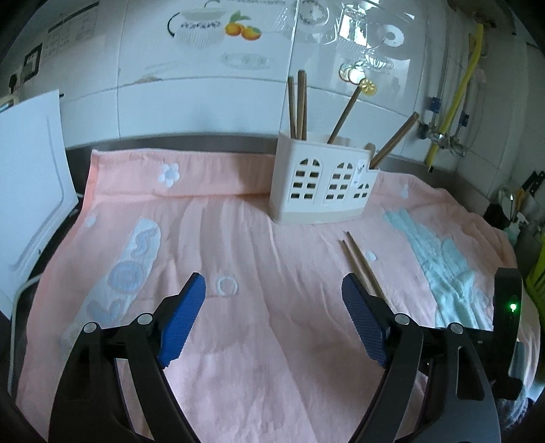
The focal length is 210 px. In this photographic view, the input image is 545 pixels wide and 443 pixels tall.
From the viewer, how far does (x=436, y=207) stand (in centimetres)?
48.3

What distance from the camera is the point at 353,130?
0.414m

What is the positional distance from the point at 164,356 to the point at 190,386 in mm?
132

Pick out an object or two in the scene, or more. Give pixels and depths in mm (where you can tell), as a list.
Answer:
- yellow hose (460, 90)
- towel (254, 238): 317 mm
- chopsticks (365, 264): 300 mm
- white board (27, 190)
- holder (322, 183): 327 mm

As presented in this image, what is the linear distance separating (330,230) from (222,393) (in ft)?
0.983

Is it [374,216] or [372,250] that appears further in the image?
[374,216]

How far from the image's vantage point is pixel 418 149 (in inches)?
18.41

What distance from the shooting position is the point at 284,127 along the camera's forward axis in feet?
1.284

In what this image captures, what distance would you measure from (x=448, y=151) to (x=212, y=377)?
79.4 centimetres

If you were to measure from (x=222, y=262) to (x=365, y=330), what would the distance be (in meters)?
0.218

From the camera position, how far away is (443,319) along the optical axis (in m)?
0.216

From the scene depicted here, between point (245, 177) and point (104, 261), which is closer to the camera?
point (104, 261)

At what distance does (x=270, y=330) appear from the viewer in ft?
0.663

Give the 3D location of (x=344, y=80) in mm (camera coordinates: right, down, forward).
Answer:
(146, -285, 341)

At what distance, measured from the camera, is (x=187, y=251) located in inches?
10.81

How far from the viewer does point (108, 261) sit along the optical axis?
23.2 centimetres

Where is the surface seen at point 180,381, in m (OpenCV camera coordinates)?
(-0.085, 0.147, 0.140)

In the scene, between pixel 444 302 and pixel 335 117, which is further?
pixel 335 117
